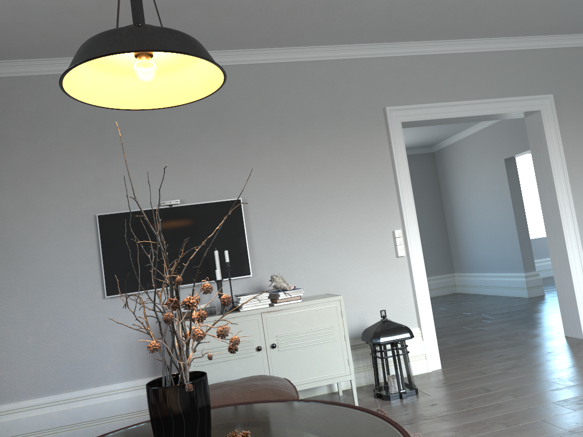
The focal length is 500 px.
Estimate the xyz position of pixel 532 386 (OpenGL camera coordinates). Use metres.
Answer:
(1.59, -1.13, -3.34)

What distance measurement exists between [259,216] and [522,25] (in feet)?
9.11

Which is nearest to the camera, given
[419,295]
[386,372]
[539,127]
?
[386,372]

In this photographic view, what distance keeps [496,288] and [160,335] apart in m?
6.12

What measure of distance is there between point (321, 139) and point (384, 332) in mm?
1611

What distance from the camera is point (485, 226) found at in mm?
8239

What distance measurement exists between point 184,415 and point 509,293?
737cm

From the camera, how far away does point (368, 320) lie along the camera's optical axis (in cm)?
404

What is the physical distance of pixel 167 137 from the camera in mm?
3860

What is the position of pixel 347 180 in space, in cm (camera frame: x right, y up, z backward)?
(46, 28, -413)

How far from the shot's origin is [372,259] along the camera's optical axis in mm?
4104

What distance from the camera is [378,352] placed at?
139 inches

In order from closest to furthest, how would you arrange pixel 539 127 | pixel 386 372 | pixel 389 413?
pixel 389 413 < pixel 386 372 < pixel 539 127

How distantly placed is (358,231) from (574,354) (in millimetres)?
1938

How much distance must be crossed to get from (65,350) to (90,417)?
1.63ft

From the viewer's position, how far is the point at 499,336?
16.4ft

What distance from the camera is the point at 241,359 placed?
10.8ft

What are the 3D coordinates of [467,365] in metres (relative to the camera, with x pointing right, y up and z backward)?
(1.42, -1.22, -4.09)

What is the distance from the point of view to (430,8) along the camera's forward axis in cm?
373

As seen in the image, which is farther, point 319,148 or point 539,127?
point 539,127

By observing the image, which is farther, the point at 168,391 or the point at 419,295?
the point at 419,295

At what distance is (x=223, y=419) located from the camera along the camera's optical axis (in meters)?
1.94
